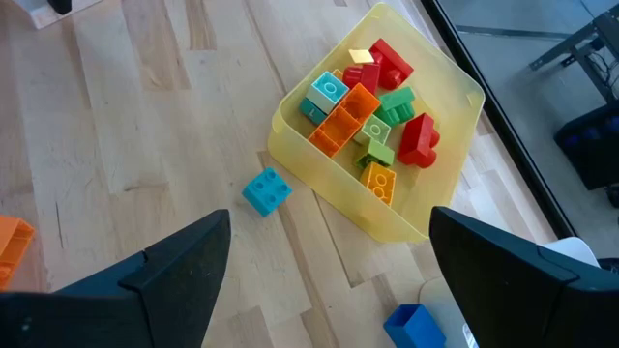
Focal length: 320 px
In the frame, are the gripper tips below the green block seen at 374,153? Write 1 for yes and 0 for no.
1
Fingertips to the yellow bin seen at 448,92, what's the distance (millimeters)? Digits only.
396
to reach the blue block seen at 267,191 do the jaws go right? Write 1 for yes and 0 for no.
0
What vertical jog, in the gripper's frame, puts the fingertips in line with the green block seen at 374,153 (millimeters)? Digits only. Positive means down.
43
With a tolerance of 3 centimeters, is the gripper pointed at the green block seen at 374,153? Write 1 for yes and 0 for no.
0
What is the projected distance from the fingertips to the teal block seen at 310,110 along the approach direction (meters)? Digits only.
0.25
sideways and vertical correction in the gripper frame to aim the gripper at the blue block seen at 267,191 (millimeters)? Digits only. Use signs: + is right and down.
-48, 60
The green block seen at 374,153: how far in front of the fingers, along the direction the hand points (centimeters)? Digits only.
23
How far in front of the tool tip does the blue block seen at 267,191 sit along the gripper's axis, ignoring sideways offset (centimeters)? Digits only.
16
